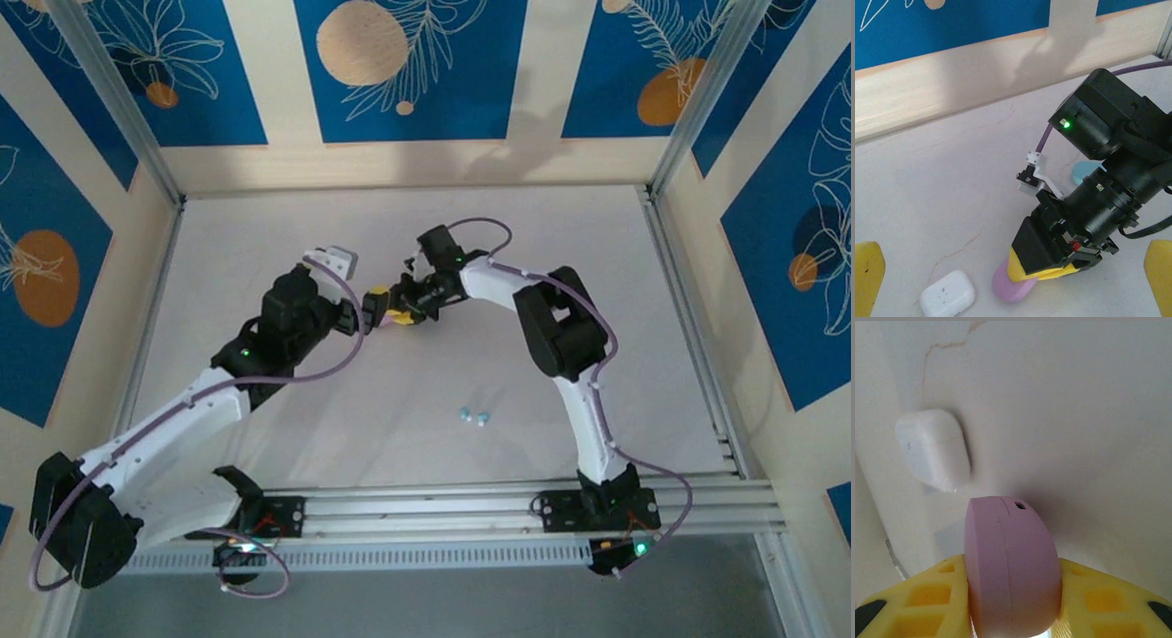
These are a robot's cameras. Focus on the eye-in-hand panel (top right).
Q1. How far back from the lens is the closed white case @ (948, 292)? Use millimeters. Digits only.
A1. 294

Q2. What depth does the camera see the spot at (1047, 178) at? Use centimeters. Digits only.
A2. 30

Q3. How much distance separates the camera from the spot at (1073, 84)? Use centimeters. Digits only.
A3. 63

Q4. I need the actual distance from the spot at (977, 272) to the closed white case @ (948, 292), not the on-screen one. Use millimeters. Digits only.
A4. 47

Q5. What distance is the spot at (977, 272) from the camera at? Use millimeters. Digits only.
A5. 329

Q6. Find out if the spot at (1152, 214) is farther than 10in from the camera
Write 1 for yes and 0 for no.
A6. 1

